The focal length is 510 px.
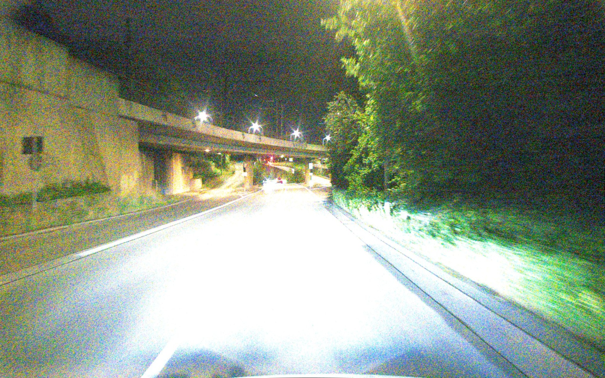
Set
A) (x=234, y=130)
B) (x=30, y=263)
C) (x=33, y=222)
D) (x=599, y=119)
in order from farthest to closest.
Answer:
(x=234, y=130) → (x=33, y=222) → (x=30, y=263) → (x=599, y=119)

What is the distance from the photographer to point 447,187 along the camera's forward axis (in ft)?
47.2

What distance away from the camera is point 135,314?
6.08 m

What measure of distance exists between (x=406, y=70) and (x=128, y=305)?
7.04m

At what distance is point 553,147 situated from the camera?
8622 mm

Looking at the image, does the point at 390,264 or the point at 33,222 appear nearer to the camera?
the point at 390,264

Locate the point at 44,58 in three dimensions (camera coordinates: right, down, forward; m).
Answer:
(-10.92, -5.04, 21.14)

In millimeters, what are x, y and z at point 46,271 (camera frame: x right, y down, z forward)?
(-4565, 1431, 8909)

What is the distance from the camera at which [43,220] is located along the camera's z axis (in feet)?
57.5

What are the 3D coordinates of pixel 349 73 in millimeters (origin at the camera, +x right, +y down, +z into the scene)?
(1066, -2707, 12853)

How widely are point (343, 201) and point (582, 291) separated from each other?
25189 millimetres

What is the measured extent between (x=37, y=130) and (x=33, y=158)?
2.81m

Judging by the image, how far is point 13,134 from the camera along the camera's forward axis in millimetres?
19149

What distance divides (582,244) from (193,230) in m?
12.6

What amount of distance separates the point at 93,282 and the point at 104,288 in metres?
0.57

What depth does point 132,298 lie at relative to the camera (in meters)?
6.87

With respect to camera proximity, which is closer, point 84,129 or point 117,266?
point 117,266

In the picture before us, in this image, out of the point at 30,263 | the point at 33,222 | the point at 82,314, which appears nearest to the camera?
the point at 82,314

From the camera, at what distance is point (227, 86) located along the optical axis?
68.2 meters

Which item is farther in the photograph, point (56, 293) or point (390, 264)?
point (390, 264)

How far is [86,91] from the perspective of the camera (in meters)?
25.2

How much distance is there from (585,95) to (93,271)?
8.36m

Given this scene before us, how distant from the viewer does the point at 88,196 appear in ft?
76.0
